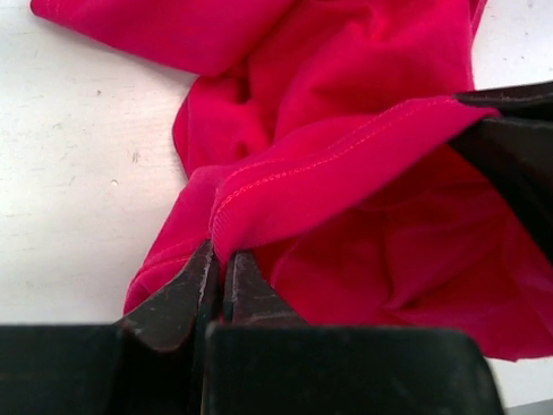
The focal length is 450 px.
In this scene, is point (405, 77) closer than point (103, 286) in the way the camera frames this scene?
Yes

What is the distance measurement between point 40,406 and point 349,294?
20.9 centimetres

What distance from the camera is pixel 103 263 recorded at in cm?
26.6

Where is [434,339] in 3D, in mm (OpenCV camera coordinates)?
(12, 10, 36)

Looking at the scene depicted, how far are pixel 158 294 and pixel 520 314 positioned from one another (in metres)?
0.187

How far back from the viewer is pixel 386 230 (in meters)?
0.215

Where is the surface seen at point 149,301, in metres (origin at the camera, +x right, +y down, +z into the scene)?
(-0.027, 0.020, 0.093)

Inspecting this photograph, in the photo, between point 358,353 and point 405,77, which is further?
point 405,77

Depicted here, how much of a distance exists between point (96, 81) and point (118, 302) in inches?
5.39

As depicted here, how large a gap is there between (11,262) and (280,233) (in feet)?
0.661

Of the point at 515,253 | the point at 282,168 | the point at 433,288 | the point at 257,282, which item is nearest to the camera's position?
the point at 257,282

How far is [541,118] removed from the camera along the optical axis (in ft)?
0.428

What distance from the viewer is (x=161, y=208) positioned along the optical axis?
0.898 feet

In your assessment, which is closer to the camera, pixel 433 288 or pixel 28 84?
pixel 433 288

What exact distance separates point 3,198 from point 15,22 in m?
0.107

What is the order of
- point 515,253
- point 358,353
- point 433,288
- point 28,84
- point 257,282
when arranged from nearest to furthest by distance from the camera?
point 358,353, point 257,282, point 515,253, point 433,288, point 28,84

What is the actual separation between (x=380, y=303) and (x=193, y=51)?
167mm

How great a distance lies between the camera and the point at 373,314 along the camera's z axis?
0.227 meters

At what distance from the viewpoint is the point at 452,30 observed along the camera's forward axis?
0.204 meters

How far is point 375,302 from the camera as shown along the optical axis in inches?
8.94

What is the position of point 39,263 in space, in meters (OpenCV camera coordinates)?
(-0.143, 0.034, 0.258)

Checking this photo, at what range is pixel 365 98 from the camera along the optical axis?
21.3 centimetres

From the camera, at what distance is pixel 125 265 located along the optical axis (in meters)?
0.269
